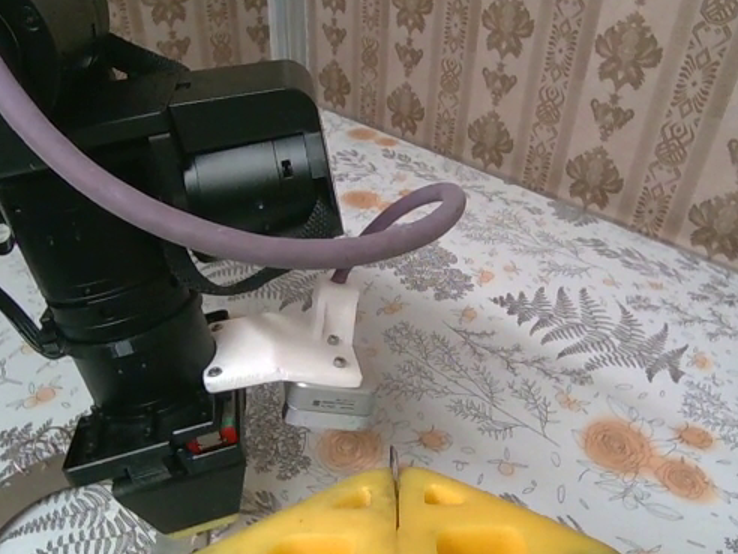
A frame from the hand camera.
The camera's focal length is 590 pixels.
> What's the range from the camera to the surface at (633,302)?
Somewhere near 19.6 inches.
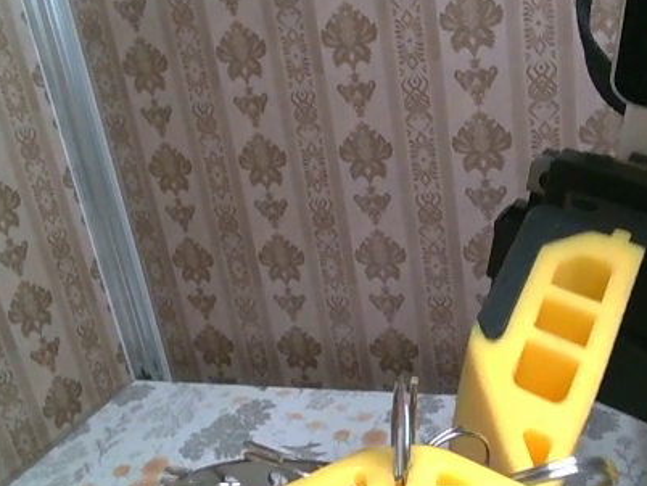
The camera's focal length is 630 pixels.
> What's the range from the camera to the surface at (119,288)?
Somewhere near 37.6 inches.
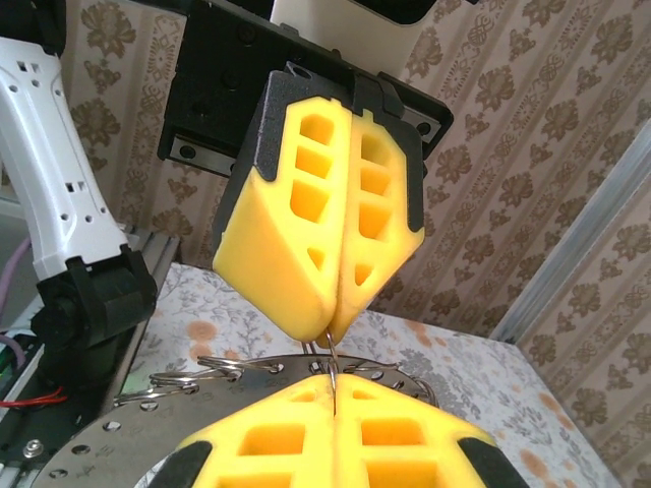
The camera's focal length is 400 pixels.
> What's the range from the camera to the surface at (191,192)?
Somewhere near 25.9 inches.
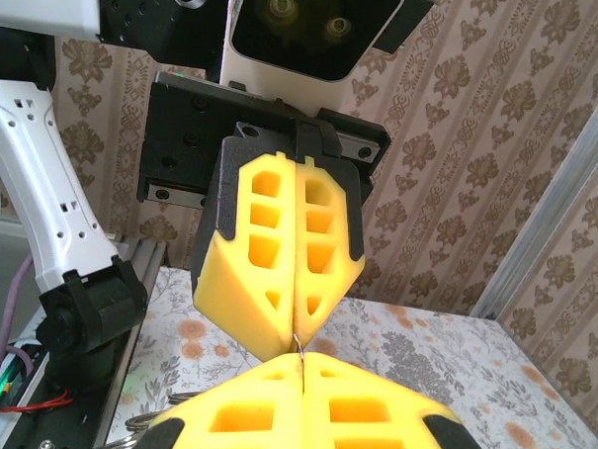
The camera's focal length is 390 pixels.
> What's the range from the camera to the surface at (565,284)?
Somewhere near 29.4 inches.
